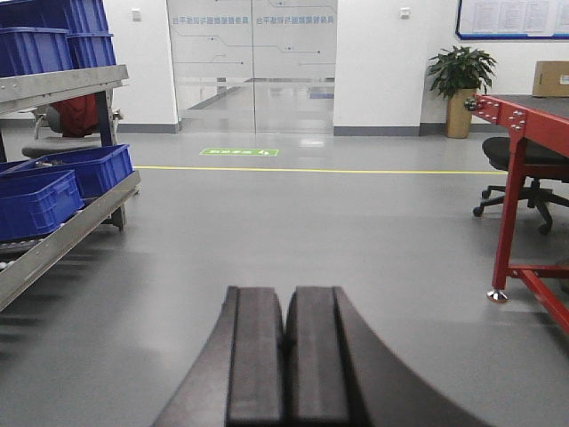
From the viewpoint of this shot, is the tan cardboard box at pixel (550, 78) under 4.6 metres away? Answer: yes
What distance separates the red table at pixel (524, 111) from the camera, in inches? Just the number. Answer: 62.3
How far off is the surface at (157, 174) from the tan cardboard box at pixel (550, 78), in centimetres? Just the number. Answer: 263.8
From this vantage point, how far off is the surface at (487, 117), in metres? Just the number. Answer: 1.923
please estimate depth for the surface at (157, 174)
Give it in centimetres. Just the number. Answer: 342.7
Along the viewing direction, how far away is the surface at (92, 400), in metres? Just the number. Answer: 1.285
